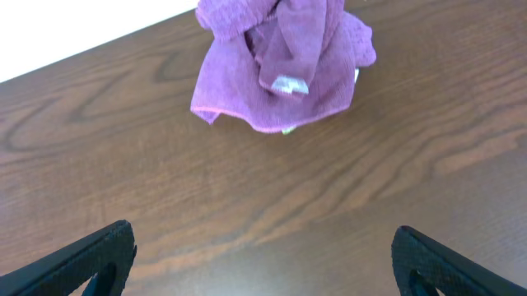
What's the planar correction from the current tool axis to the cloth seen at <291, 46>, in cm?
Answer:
right by 2.7 cm, up by 5.4 cm
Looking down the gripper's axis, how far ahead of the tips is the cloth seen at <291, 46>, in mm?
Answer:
around 185 mm
